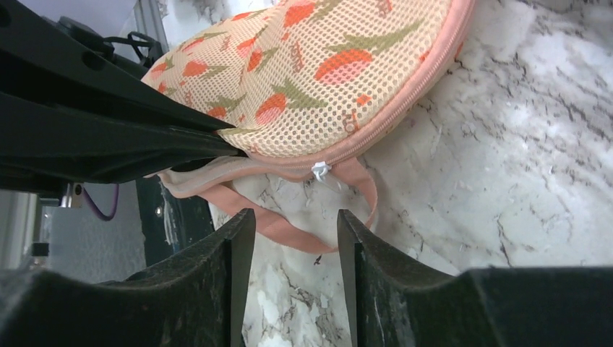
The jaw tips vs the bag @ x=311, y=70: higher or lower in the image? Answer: lower
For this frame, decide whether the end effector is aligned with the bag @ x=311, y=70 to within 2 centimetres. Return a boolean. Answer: false
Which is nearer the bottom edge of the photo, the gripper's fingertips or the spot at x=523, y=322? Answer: the spot at x=523, y=322
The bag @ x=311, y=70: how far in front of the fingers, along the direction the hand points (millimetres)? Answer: 66 millimetres
